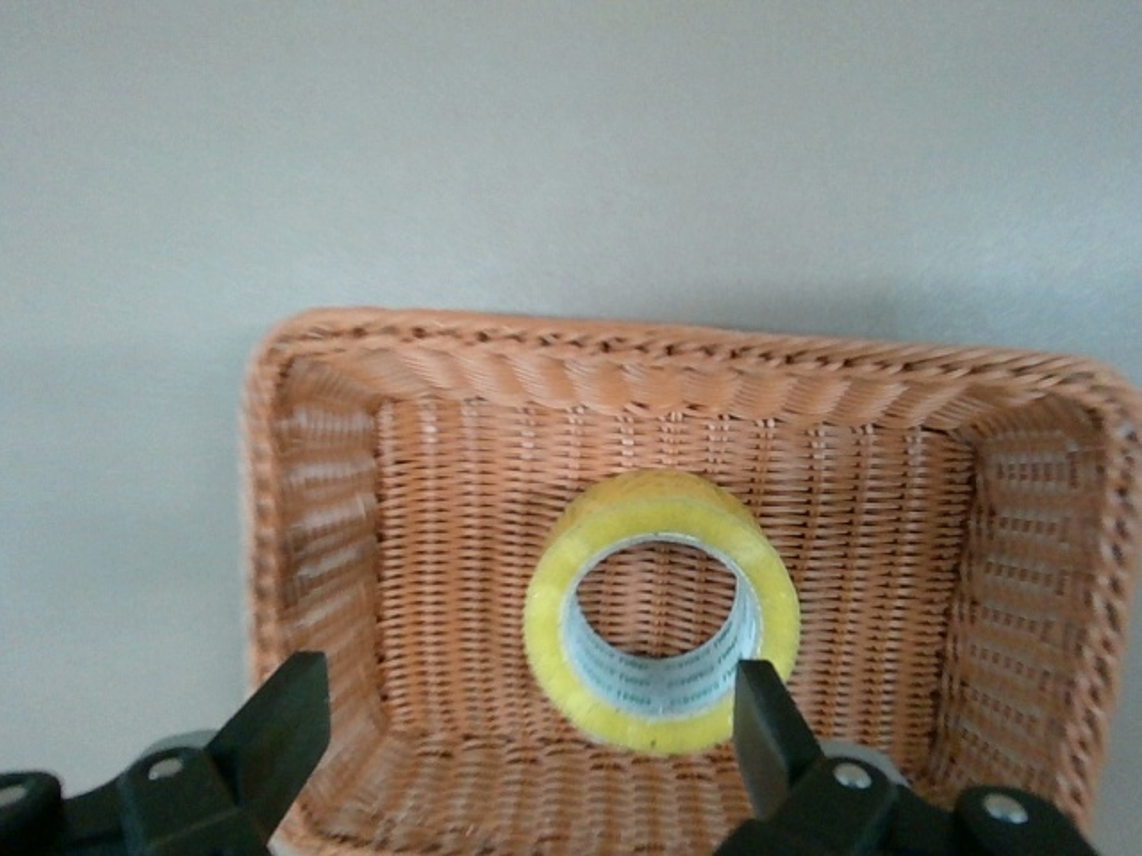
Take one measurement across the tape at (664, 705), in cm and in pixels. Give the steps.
True size ≈ 11.5 cm
Edge pixels: (561, 711), (751, 515)
Apparent size = √((751 - 561)² + (711 - 515)²) = 273 px
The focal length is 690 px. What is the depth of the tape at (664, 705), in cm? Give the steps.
Distance = focal length × true size / apparent size = 690 × 11.5 / 273 = 29.1 cm
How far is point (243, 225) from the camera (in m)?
0.323
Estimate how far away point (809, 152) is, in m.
0.302
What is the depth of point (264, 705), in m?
0.126
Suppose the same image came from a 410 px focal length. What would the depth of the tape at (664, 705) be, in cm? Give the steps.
Distance = focal length × true size / apparent size = 410 × 11.5 / 273 = 17.3 cm
